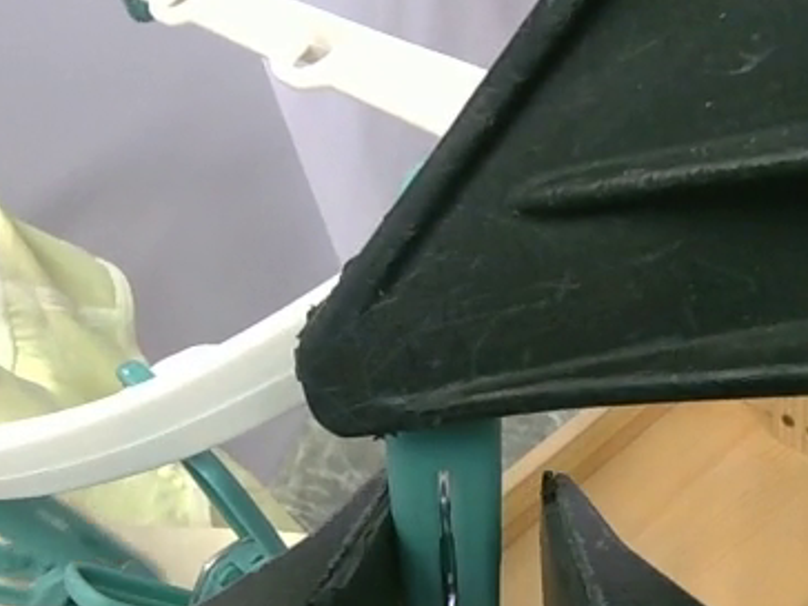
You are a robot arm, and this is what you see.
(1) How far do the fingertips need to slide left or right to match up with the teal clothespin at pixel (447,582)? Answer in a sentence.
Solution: That's 0.3 centimeters left.
